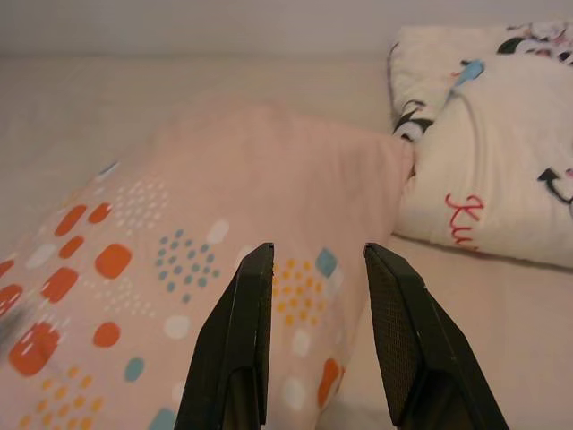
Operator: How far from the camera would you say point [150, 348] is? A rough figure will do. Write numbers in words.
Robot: Twenty-seven centimetres.
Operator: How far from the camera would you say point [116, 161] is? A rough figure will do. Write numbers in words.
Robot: Forty-five centimetres.
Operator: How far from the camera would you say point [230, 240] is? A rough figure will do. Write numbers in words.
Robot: Thirty-two centimetres.
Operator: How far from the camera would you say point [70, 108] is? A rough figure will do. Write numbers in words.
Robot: Eighty-seven centimetres.
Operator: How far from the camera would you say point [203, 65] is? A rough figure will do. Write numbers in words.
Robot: Ninety-five centimetres.
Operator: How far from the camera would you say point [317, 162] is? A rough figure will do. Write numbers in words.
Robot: Forty centimetres.
